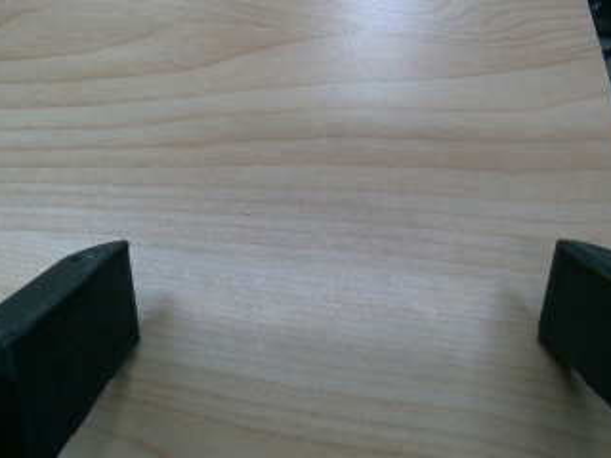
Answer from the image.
**Depth reading at the spot at [398, 430] in cm? A rough figure will do.**
11

**Depth reading at the spot at [203, 128] in cm? A rough figure will do.**
15

**Depth reading at the spot at [505, 399] in cm? A rough figure will do.**
11

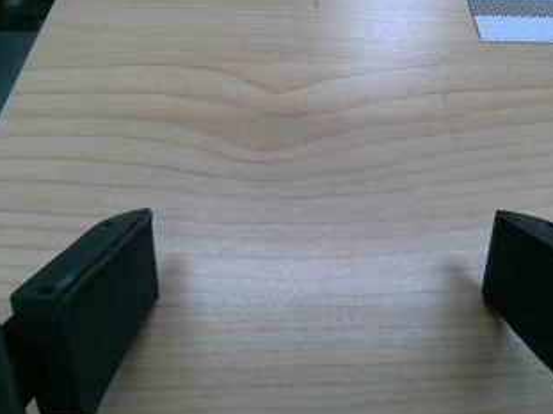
**Depth reading at the spot at [456, 71] in cm? A rough figure will do.**
14

**Depth reading at the spot at [130, 93] in cm? A rough figure will do.**
14

**Depth reading at the spot at [25, 87] in cm? A rough figure will do.**
15

